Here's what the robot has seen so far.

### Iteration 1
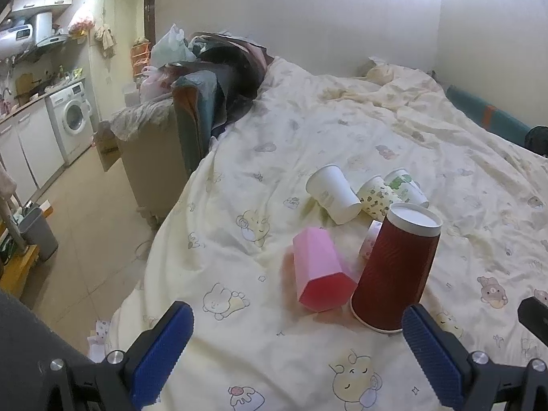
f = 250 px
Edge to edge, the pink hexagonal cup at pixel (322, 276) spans 5.6cm.
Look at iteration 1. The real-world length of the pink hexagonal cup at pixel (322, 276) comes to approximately 10.6cm.

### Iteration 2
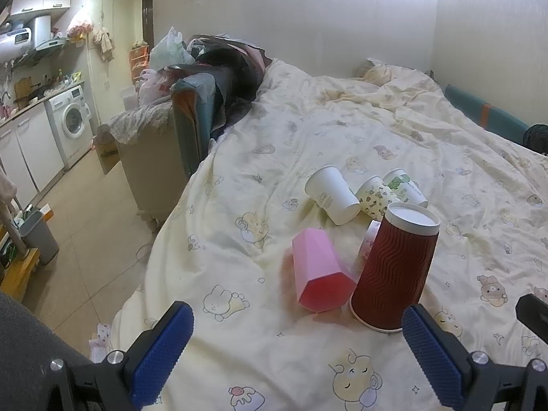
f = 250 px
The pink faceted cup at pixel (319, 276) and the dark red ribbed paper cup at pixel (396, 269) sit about 7.8cm from each other.
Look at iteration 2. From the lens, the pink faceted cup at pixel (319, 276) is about 25.3cm away.
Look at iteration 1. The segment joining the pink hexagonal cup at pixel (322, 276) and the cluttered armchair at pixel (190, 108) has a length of 50.5cm.
